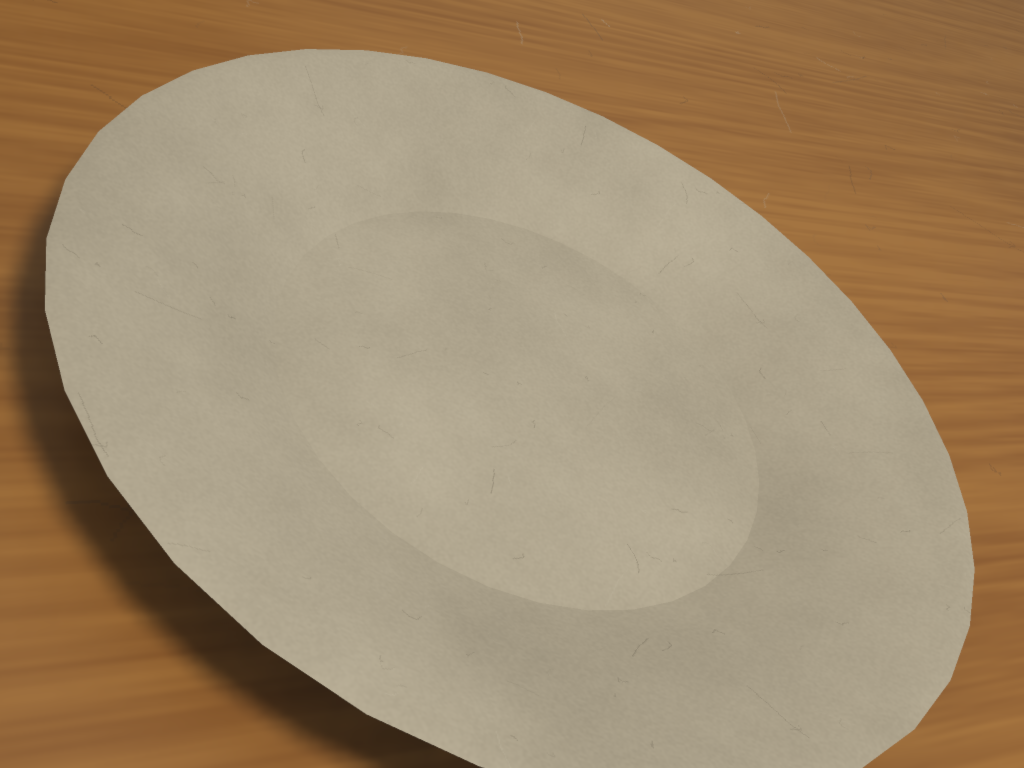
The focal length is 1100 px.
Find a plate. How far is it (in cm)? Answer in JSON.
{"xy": [506, 420], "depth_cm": 20.9}
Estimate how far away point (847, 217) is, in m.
0.341
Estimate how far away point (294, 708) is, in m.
0.156
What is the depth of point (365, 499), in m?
0.182
